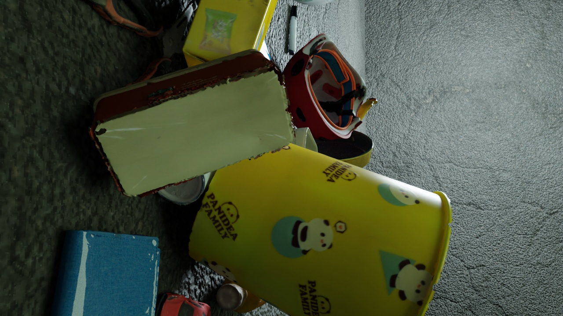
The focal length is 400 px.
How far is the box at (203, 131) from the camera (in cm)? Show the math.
Opposite edges: (98, 149), (286, 92)
Actual span ≈ 17.9 cm
Span in the image = sqrt((286 - 98)^2 + (149 - 92)^2) = 196 px
Depth = focal length * actual span / span in the image = 400 * 17.9 / 196 = 36.5 cm
